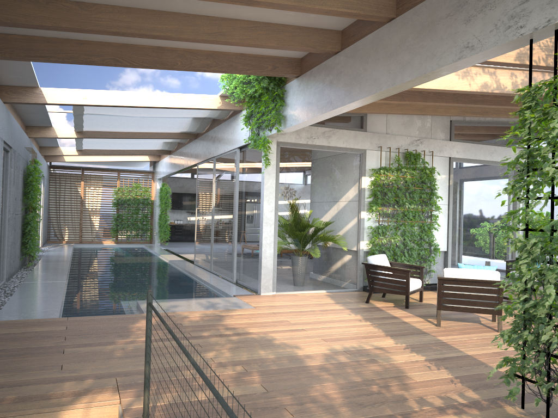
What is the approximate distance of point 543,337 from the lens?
313 centimetres

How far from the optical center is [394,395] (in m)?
3.74

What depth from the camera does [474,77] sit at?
7133 mm

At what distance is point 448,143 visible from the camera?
9765 mm

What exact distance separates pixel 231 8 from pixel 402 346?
4060mm

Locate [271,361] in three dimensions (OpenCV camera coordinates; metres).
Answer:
(-0.07, 1.43, 4.54)

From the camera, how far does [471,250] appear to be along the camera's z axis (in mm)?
10067

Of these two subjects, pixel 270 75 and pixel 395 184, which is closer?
pixel 270 75

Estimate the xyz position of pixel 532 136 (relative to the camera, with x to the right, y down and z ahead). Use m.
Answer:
(1.82, -0.52, 3.47)

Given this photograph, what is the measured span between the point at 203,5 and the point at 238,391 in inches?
150

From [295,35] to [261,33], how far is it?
1.38ft

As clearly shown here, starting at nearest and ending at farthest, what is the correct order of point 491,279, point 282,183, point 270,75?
point 491,279 < point 270,75 < point 282,183

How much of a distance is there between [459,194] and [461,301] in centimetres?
429

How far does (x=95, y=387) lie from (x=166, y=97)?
6.24 metres

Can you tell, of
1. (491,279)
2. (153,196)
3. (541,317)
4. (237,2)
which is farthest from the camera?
(153,196)

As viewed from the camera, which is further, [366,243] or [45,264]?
[45,264]

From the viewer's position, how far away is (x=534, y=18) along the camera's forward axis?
3.36 metres

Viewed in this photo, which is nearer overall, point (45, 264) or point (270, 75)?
point (270, 75)

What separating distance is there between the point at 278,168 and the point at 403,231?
277 centimetres

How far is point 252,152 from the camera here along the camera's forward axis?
920cm

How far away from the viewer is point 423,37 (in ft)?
14.7

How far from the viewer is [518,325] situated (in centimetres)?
350

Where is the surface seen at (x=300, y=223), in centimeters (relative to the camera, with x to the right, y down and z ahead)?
(38, 26, 858)
